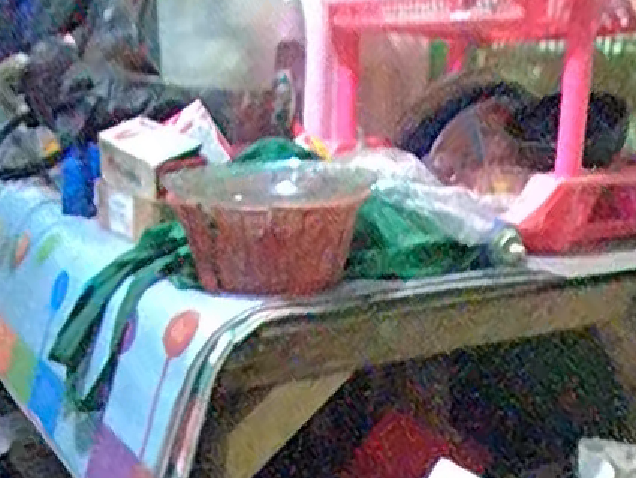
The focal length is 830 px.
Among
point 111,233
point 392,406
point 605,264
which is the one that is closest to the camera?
point 392,406

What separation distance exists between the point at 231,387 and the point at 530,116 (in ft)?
1.942

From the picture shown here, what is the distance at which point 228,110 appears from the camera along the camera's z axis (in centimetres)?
128.0

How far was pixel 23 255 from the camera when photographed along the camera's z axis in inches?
45.80

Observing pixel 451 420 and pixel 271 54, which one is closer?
pixel 451 420

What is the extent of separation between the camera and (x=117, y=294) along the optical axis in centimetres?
87.5

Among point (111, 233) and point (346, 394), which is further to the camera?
point (111, 233)

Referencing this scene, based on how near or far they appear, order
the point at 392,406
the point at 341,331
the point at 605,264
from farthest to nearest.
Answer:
1. the point at 605,264
2. the point at 392,406
3. the point at 341,331

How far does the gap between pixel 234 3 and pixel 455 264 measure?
0.516 metres

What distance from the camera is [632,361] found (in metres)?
1.070

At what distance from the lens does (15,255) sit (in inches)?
46.55

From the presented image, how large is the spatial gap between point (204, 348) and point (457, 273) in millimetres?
295

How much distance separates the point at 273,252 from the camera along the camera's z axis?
31.24 inches

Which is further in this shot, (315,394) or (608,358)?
(608,358)

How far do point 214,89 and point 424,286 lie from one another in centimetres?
53.7

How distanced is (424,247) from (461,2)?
0.390 m

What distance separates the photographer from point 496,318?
3.085 ft

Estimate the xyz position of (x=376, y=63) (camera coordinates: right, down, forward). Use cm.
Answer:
(8.5, -25.8, 124.2)

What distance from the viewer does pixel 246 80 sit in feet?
4.086

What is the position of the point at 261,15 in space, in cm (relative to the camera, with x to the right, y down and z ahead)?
(-8.0, -31.5, 117.7)

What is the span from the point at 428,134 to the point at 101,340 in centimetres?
54.2

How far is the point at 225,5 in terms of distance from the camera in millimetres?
1143

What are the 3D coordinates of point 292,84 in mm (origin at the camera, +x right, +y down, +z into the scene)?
(-39, -233, 1263)
